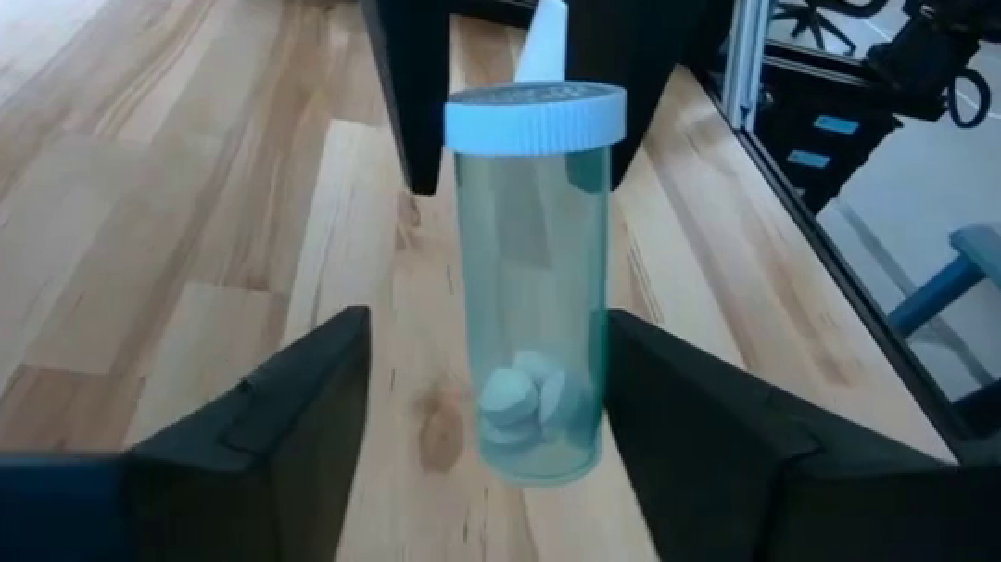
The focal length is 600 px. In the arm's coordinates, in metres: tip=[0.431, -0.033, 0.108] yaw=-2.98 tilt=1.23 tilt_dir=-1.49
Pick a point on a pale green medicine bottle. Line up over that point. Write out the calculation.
Pale green medicine bottle: at (532, 321)
Spot straight below the gripper: (495, 337)
Gap right in the image ≈ -0.001 m
Gap up in the image ≈ -0.014 m (as if seen from straight overhead; perspective puts the point's pixel above the landing spot)
Image right, in the arm's axes = (cos(yaw), sin(yaw)) = (cos(-2.98), sin(-2.98)) = (-0.987, -0.161)
Image up, in the arm's axes = (-sin(yaw), cos(yaw)) = (0.161, -0.987)
Move = gap right * image right + gap up * image up = -0.001 * (-0.987, -0.161) + (-0.014) * (0.161, -0.987) = (-0.001, 0.014) m
Target = tip + move = (0.431, -0.033) + (-0.001, 0.014) = (0.430, -0.019) m
Length of the move = sqrt((-0.001)^2 + 0.014^2) = 0.014 m
Lined up before the move (within 0.02 m)? 0.014 < 0.02, so yes
